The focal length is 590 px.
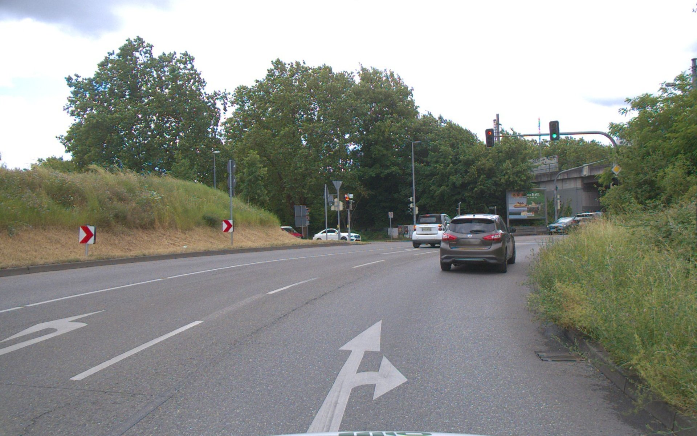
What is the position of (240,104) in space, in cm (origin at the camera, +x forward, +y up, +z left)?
(6708, 1199, 1300)

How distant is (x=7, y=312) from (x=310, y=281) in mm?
6301

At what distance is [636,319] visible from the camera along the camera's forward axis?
5665 mm

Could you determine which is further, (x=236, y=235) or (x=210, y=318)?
(x=236, y=235)

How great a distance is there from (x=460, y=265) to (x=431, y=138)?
4894 centimetres

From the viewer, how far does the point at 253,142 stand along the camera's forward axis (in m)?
61.7

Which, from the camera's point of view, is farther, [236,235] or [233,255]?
[236,235]

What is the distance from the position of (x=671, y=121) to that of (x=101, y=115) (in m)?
40.2

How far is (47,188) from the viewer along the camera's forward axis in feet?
69.5

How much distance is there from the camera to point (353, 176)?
63.1 meters

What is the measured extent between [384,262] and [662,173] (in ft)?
40.3

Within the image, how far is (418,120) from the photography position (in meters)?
74.7

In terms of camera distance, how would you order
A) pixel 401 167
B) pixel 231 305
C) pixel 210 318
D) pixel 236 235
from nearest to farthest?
1. pixel 210 318
2. pixel 231 305
3. pixel 236 235
4. pixel 401 167

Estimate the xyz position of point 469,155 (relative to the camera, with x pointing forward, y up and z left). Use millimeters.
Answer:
(59737, 5737, -11717)

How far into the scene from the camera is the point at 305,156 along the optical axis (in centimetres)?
6042

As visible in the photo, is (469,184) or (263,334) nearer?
(263,334)

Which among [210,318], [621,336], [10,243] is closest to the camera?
[621,336]

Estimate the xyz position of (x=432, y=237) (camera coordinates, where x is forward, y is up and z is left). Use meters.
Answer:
(27.28, -0.99, -3.62)

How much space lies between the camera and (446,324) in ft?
28.0

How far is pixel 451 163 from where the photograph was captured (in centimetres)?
6131

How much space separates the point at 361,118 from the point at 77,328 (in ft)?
198

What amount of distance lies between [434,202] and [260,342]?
56.7 m

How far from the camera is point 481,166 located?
58529 mm
